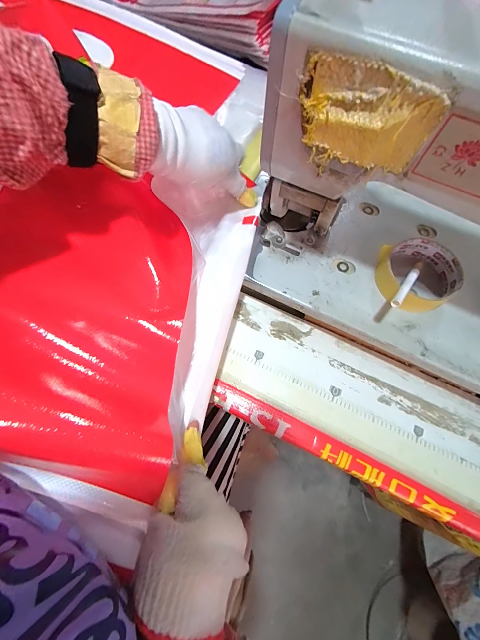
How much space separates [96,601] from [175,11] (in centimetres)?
184.4

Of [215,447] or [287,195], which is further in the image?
[215,447]

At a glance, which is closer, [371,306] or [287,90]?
[287,90]

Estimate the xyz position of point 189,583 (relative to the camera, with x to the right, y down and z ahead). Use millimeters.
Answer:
(-35, 185, 193)

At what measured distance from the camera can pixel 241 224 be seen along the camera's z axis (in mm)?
348

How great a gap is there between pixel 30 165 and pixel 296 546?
3.788 feet

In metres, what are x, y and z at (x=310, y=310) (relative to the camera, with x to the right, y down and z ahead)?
(0.081, -0.011, 0.319)

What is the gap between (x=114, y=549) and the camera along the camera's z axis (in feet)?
0.73

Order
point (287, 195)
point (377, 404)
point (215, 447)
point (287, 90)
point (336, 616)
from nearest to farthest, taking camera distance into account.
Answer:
1. point (287, 90)
2. point (287, 195)
3. point (377, 404)
4. point (215, 447)
5. point (336, 616)

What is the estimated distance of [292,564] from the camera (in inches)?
34.52

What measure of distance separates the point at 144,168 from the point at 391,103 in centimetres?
18.4

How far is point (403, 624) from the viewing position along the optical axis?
85.9cm

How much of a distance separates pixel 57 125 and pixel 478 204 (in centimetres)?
29.7

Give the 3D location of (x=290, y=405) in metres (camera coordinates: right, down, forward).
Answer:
(0.059, 0.100, 0.323)

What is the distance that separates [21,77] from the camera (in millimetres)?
160

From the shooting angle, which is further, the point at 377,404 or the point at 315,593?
the point at 315,593

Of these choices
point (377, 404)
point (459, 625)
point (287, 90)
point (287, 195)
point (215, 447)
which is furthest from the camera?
point (459, 625)

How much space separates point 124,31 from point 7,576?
0.74 meters

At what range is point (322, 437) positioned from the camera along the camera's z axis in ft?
1.02

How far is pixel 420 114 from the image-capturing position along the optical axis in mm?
170

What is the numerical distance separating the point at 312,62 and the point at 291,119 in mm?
39

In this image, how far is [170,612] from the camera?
18.7 centimetres

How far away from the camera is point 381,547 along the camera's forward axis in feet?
2.90
